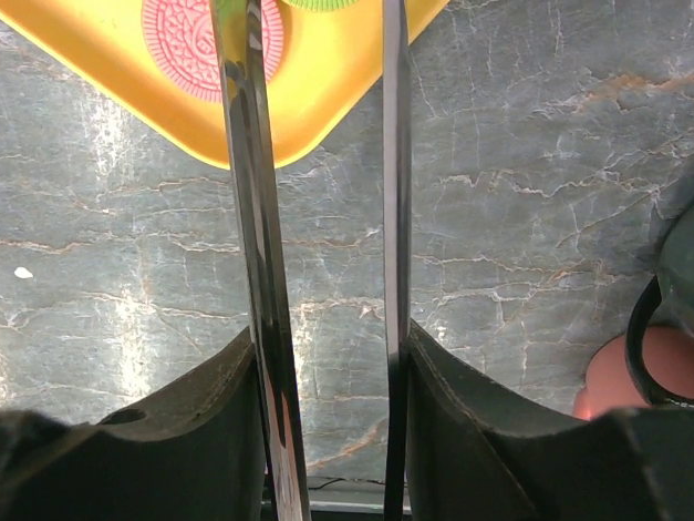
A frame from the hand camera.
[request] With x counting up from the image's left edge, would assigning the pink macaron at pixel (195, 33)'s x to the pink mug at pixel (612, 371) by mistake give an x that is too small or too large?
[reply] Too small.
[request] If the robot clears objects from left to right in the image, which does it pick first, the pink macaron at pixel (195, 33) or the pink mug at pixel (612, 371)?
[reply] The pink macaron.
